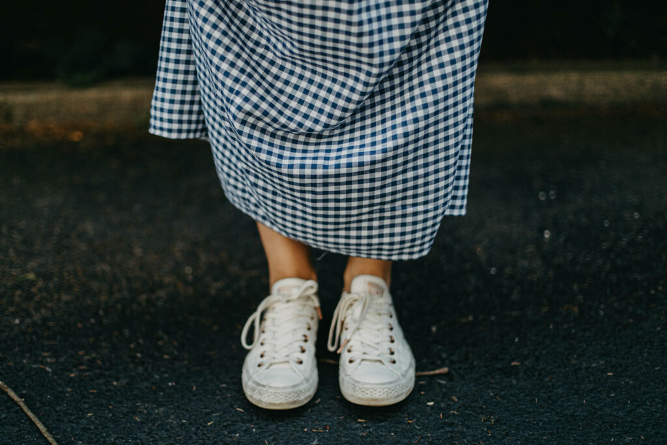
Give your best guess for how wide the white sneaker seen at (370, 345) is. 0.11 m
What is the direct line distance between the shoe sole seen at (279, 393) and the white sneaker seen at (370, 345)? 0.14 m
